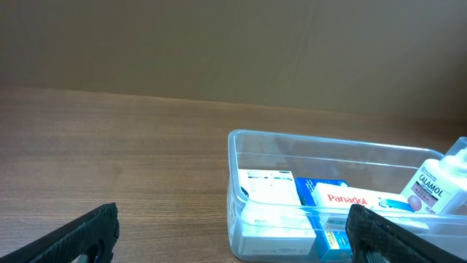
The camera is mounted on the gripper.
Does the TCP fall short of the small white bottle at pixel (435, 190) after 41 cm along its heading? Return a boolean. False
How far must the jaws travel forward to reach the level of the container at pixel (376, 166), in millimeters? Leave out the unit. 221
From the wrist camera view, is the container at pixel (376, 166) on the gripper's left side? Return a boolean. False
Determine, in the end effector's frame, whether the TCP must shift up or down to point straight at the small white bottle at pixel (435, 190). down
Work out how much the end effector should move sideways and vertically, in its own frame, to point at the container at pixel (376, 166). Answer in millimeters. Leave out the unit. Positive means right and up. +212, -128
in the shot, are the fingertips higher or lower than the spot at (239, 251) Higher
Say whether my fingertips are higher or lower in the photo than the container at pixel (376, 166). Lower
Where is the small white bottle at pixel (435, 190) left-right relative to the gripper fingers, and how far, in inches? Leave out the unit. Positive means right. +10.1
